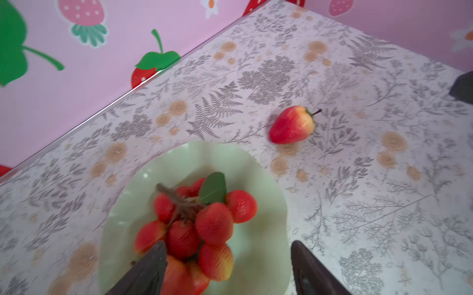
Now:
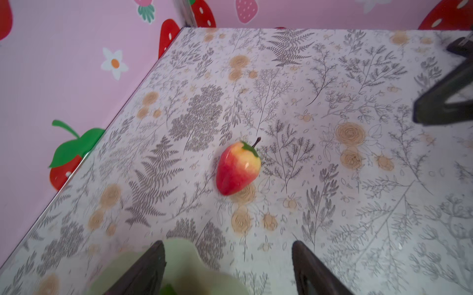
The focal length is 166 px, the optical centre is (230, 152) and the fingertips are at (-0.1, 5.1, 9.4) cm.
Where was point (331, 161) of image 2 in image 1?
[368, 155]
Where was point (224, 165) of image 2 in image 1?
[284, 117]
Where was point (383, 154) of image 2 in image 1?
[415, 166]
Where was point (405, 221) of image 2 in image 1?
[410, 217]
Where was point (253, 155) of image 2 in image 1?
[311, 120]
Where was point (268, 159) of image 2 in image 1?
[316, 132]
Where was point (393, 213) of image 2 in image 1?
[403, 208]
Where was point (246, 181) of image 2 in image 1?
[297, 137]
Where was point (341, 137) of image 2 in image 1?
[385, 141]
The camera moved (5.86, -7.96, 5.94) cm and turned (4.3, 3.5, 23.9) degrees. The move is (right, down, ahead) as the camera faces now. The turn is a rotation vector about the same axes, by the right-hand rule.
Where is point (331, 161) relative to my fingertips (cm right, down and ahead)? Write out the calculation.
Same point in image 1: (368, 155)
Lens distortion: small
Without the rotation = (368, 155) rotated by (-4.3, -3.5, -23.9) degrees = (343, 115)
Disparity in y = 115 − 161 = -46 px
Pixels from centre = 115 − 152 = -37 px
Depth = (focal length × move down − pixels from centre × move ahead) ÷ disparity = (166 × (-7.96) − (-37) × 5.94) ÷ (-46) = (-1321.36 − (-219.78)) ÷ (-46) = -1101.58 ÷ (-46) = 23.9 cm
Right of the camera = (x − centre x) × depth ÷ focal length = (331 − 230) × 23.9 ÷ 166 = 14.5 cm
Down from the camera = (y − centre y) × depth ÷ focal length = (161 − 152) × 23.9 ÷ 166 = 1.3 cm
Offset = (right, down, depth) − fingertips = (14.5, 1.3, 23.9) − (-0.1, 5.1, 9.4) = (14.6, -3.8, 14.5) cm
If I closed now, would that point be between the fingertips? no
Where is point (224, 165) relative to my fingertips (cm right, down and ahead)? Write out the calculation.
Same point in image 1: (284, 117)
Lens distortion: small, but non-square pixels can throw off triangulation
Depth by eye ≈ 22.9 cm
Right of the camera ≈ -0.9 cm
Down from the camera ≈ 1.6 cm
Offset = (right, down, depth) − fingertips = (-0.9, 1.6, 22.9) − (-0.1, 5.1, 9.4) = (-0.8, -3.5, 13.5) cm
If I closed now, would that point be between the fingertips? no
